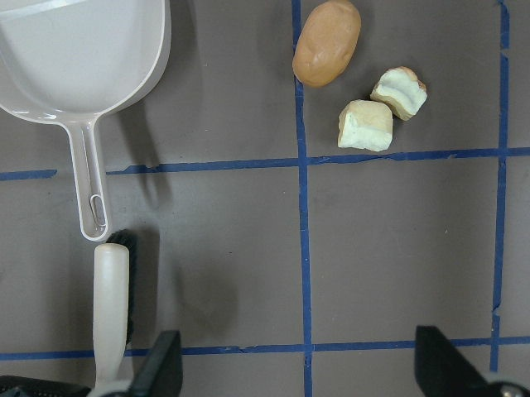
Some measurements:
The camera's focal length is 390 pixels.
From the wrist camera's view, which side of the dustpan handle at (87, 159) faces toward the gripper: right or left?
Right

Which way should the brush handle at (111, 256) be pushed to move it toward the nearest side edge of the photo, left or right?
Left

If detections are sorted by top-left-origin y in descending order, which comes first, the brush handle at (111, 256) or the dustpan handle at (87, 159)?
The brush handle

